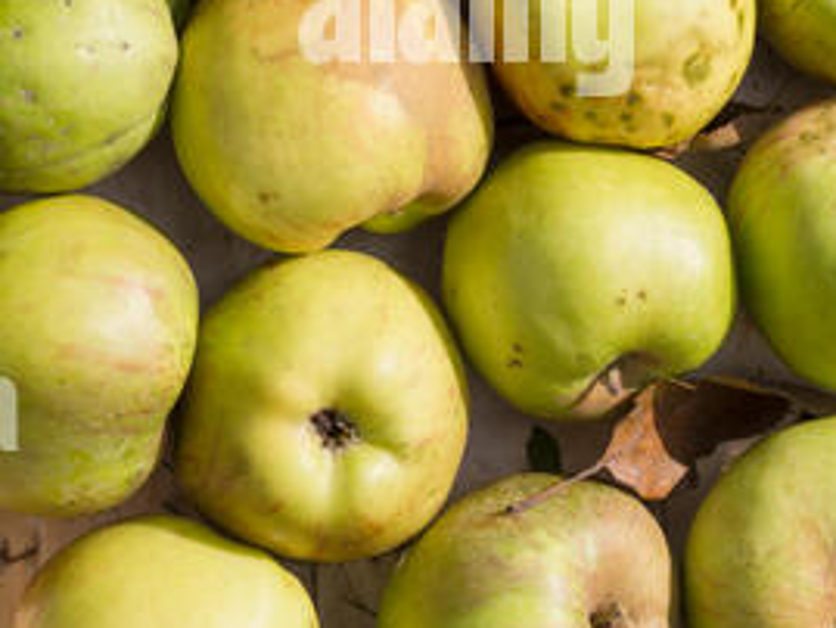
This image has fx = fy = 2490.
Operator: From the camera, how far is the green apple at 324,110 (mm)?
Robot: ~606 mm.
